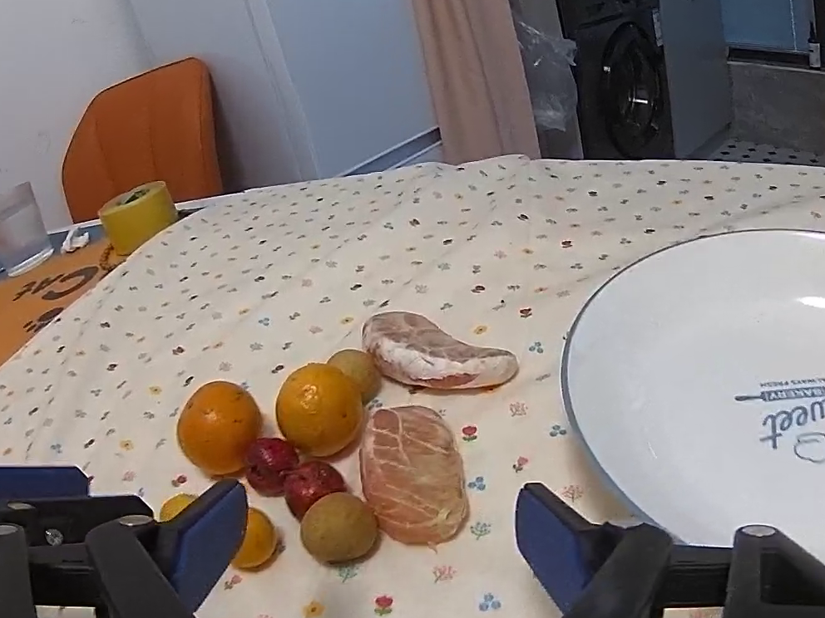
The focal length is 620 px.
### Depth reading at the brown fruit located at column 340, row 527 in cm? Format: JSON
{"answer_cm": 21.1}

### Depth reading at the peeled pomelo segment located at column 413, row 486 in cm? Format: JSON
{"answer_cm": 22.4}

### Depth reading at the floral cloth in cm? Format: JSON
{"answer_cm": 44.1}

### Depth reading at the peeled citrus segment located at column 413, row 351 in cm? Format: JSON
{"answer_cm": 28.9}

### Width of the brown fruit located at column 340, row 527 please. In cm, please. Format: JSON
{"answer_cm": 2.6}

